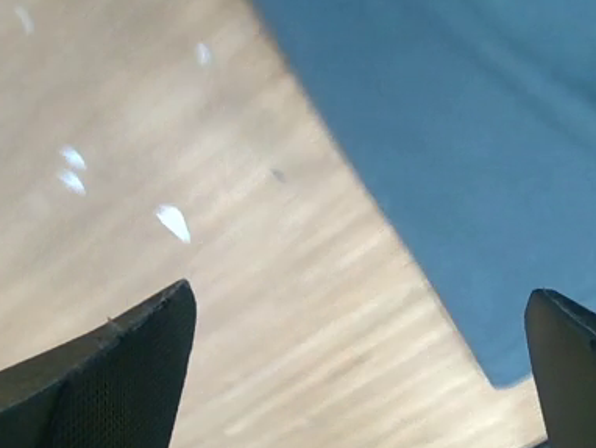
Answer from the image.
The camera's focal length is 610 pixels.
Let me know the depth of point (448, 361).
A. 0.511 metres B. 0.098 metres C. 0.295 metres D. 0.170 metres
C
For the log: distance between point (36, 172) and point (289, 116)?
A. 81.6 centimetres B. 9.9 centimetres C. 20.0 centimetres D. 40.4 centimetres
B
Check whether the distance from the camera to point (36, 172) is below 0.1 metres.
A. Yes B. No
B
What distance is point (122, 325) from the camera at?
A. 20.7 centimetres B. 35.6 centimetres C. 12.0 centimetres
C
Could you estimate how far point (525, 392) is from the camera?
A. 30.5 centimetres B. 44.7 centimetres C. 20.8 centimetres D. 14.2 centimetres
A
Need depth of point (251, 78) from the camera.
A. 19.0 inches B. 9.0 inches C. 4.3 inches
B
